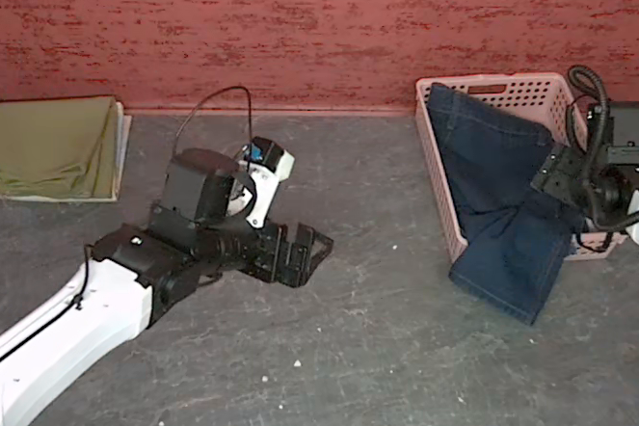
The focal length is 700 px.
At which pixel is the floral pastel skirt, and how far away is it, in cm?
(123, 123), 121.4 cm
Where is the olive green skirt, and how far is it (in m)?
(52, 148), 1.104 m
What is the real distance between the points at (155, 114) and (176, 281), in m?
0.68
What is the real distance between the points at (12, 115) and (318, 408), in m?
0.70
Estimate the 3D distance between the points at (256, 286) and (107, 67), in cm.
47.0
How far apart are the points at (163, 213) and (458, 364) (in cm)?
50.4
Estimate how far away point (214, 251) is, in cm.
69.4
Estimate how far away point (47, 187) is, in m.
1.07
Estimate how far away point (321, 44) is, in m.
1.16
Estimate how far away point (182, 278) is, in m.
0.62
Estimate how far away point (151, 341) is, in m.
0.96
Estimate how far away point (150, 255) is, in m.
0.61
